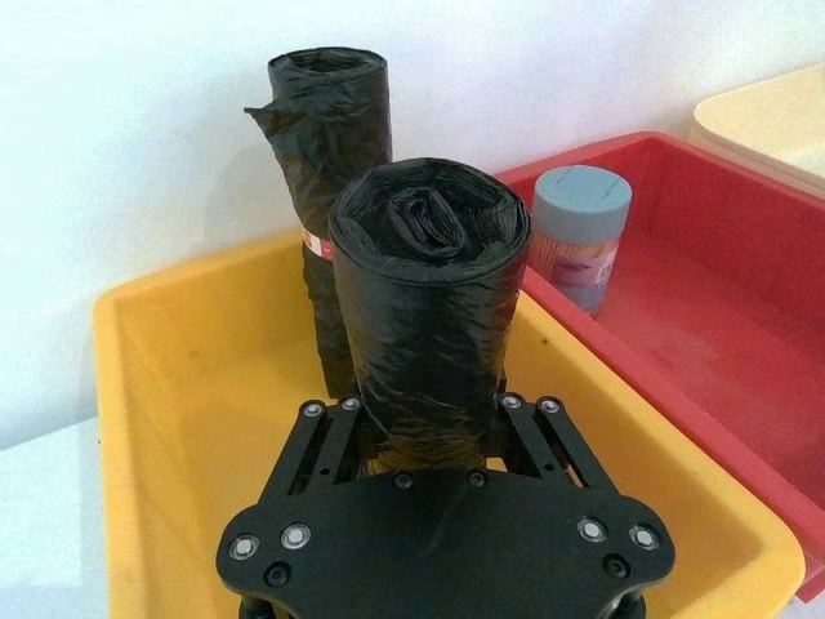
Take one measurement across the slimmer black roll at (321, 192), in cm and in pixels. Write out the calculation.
Actual size ≈ 16.7 cm
Opposite edges: (314, 49), (333, 396)
Size in the image = sqrt((333 - 314)^2 + (396 - 49)^2) = 348 px
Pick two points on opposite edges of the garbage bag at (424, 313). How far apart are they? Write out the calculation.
Actual size ≈ 4.2 cm
Opposite edges: (344, 321), (516, 305)
Size in the image = sqrt((516 - 344)^2 + (321 - 305)^2) = 173 px
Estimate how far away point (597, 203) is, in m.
0.26
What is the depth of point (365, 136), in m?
0.19
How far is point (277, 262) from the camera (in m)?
0.28
